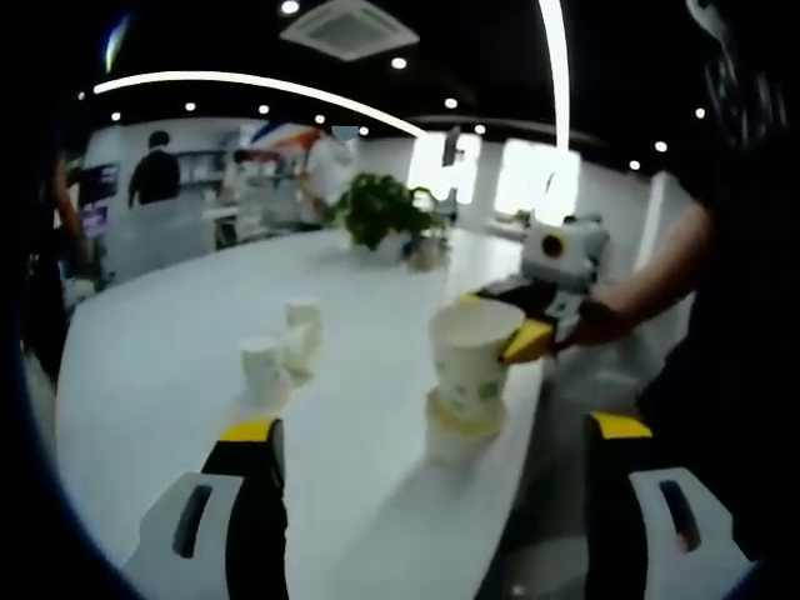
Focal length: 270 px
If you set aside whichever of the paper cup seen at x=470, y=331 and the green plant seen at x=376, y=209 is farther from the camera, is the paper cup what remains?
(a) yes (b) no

(a)

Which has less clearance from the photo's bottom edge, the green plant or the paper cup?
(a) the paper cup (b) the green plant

(a)

